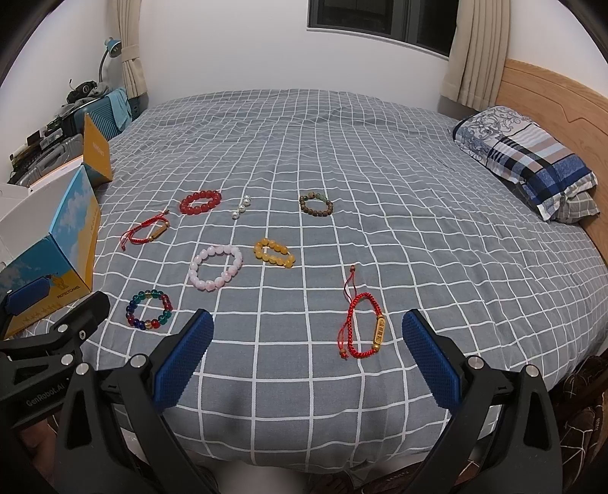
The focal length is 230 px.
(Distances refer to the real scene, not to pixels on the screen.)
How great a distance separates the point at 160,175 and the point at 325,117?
66.8 centimetres

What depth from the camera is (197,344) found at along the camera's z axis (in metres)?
0.088

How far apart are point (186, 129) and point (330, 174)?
675mm

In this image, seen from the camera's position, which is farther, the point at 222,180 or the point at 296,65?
the point at 296,65

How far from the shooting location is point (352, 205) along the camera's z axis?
1.284ft

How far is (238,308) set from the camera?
0.780 ft

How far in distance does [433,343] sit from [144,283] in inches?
12.58

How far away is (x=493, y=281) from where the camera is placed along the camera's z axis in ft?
0.928

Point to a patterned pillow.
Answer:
(528,163)

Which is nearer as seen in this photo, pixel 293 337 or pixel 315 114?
pixel 293 337

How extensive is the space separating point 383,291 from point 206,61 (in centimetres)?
135.6

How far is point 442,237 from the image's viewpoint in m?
0.352

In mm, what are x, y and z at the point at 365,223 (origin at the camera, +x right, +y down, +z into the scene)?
(86, -38, 363)

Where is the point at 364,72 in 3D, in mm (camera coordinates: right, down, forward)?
(280, -910, 944)

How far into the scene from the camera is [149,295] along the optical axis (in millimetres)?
238

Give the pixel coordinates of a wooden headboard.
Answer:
[550,91]

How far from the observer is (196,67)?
871mm

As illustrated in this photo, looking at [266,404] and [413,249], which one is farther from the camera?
[413,249]

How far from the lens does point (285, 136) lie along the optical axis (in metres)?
0.675
